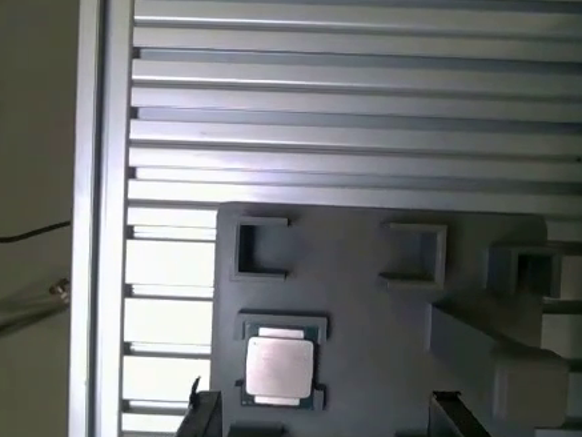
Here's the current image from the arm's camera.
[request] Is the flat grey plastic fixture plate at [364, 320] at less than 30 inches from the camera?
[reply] yes
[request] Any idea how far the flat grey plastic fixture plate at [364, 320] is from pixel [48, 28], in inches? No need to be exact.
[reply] Around 45 inches, point to point.
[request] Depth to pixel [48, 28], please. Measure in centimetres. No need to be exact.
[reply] 119 centimetres.
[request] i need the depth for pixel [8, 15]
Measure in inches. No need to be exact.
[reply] 47 inches from the camera.
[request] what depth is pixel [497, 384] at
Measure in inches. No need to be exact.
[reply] About 8 inches from the camera.
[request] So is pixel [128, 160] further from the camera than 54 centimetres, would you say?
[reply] no
